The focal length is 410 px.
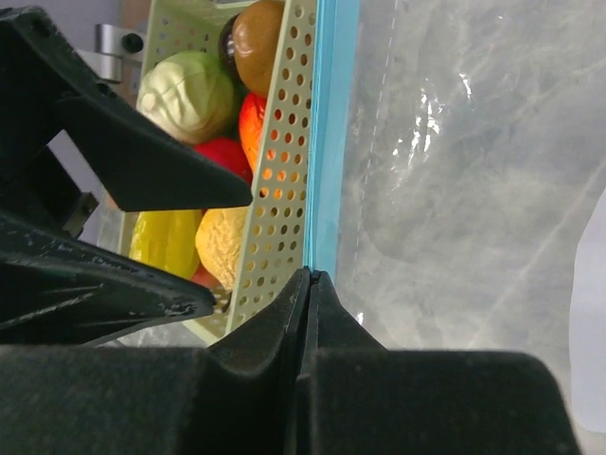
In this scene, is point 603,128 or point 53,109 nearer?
point 53,109

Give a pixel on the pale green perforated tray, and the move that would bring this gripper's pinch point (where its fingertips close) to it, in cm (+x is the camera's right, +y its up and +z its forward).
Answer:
[283, 190], offset (-1.8, 4.8, 18.0)

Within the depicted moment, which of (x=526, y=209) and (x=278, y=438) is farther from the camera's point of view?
(x=526, y=209)

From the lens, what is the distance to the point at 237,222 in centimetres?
33.1

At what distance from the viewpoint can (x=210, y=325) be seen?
0.354 meters

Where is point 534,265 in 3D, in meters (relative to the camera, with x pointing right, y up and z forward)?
(0.144, -0.024, 0.247)

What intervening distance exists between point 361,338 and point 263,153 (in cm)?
23.2

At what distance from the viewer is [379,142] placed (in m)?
0.327

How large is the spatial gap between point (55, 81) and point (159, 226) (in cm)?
18.0

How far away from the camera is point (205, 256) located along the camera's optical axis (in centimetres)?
33.9

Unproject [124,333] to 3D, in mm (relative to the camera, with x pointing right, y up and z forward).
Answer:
(-72, -43, 170)

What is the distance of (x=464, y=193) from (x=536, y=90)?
78mm

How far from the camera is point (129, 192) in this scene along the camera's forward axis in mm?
216

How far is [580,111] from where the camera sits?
230 millimetres

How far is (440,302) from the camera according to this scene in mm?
291

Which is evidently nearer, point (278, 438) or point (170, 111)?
point (278, 438)

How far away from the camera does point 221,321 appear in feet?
1.183

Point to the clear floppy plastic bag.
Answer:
(487, 190)

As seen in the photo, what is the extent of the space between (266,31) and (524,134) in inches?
7.48
